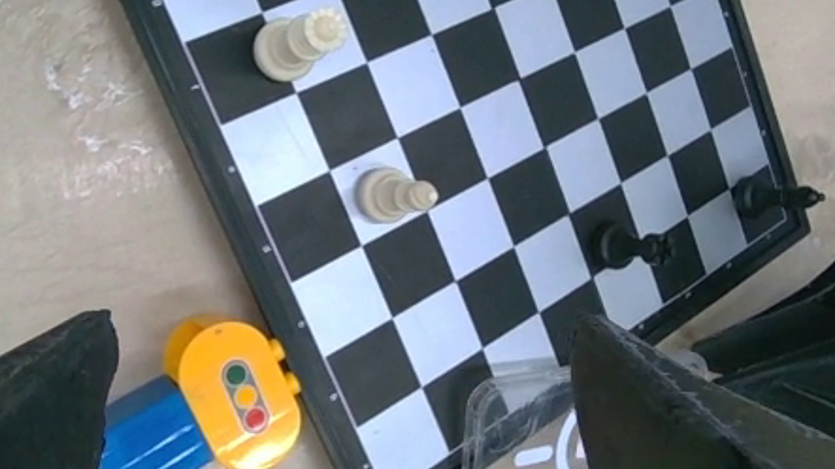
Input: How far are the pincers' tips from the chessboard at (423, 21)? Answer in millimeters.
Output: Approximately 240 millimeters.
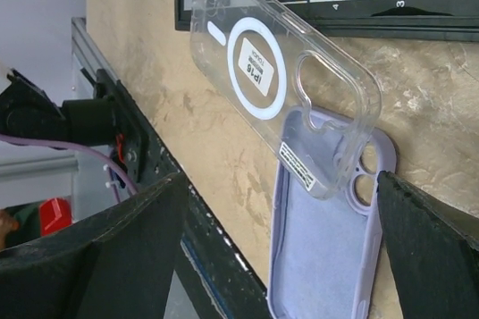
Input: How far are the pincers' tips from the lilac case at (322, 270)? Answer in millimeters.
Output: Approximately 100 millimeters.
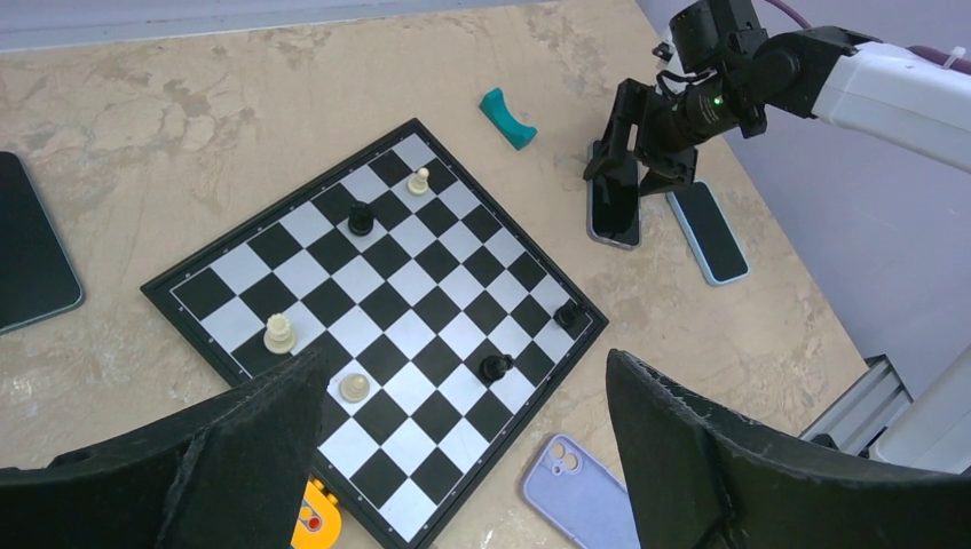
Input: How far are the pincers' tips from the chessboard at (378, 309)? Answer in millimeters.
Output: Approximately 324 millimeters.
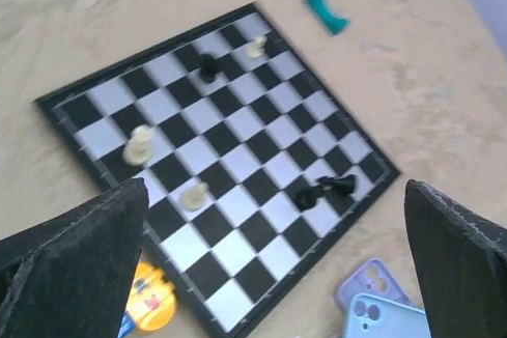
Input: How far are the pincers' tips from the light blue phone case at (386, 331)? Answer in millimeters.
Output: Approximately 416 millimeters.
